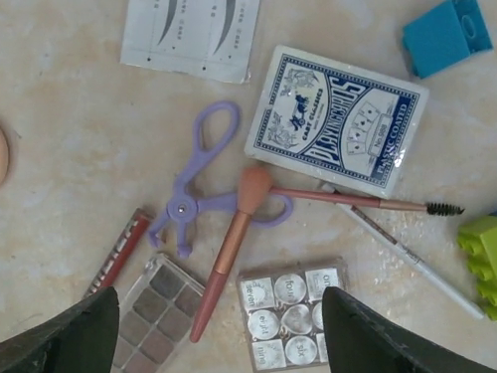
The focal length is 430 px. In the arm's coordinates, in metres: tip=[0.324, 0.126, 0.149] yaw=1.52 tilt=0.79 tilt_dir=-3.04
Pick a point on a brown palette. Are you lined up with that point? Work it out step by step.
Brown palette: pixel (165, 292)
Where the gripper would land if lowered straight down: (254, 247)
Gap right in the picture ≈ -0.059 m
Gap up in the picture ≈ -0.031 m
Picture right, in the arm's axes = (cos(yaw), sin(yaw)) = (cos(1.52), sin(1.52)) = (0.051, 0.999)
Picture up, in the arm's axes = (-sin(yaw), cos(yaw)) = (-0.999, 0.051)
Move = gap right · picture right + gap up · picture up = -0.059 · (0.051, 0.999) + (-0.031) · (-0.999, 0.051) = (0.028, -0.061) m
Target = tip + move = (0.324, 0.126) + (0.028, -0.061) = (0.352, 0.065) m
Distance to move = √(0.028² + (-0.061)²) = 0.067 m
Lined up (within 0.02 m)? 0.067 ≥ 0.02, so no
